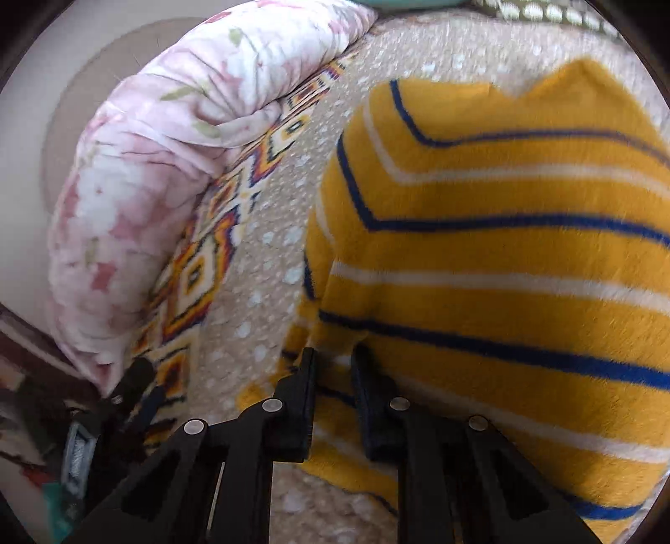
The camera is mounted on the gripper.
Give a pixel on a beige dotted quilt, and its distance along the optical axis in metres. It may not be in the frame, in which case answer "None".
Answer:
(268, 268), 0.20 m
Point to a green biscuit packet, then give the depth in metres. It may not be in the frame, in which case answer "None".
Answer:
None
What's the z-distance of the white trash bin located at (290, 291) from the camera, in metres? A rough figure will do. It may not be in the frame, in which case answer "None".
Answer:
None
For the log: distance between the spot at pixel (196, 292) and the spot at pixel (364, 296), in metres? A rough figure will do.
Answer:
around 0.22 m
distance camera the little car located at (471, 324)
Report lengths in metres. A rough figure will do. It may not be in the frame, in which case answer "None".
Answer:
None
